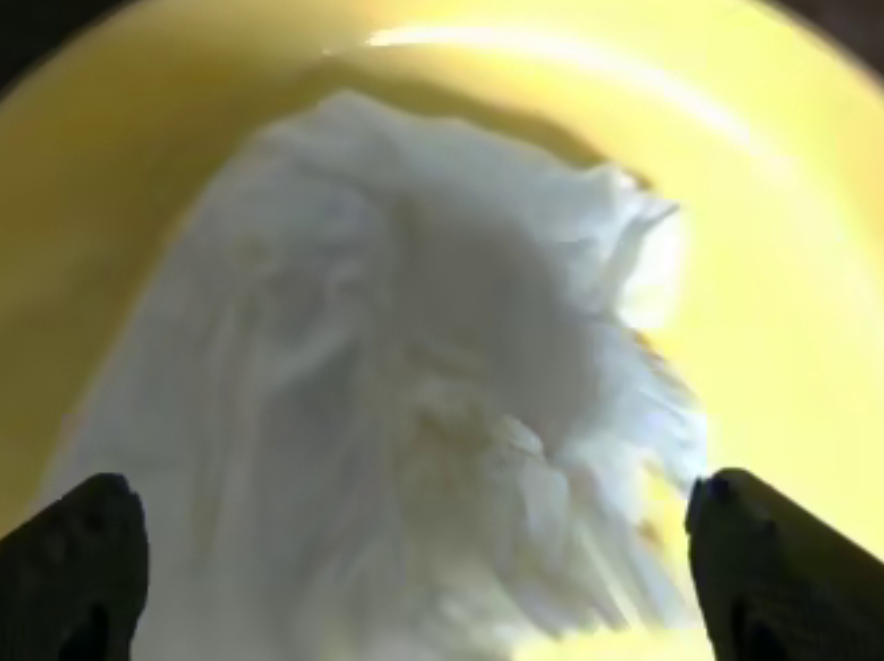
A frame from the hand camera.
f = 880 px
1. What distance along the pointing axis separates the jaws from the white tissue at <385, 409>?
3.4 centimetres
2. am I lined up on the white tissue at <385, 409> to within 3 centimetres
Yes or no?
Yes
